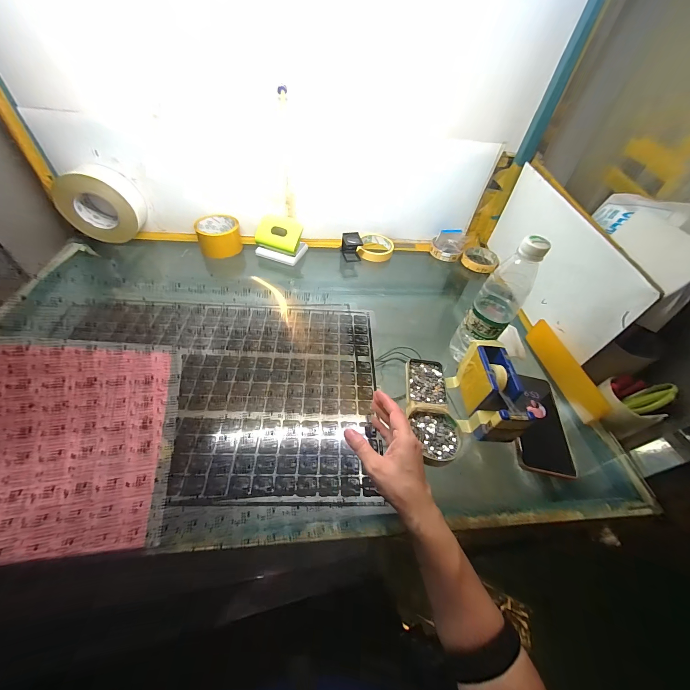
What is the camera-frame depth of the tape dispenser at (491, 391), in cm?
43.4
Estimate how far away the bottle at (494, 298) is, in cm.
45.3
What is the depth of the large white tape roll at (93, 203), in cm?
62.4
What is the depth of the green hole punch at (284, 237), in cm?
66.8
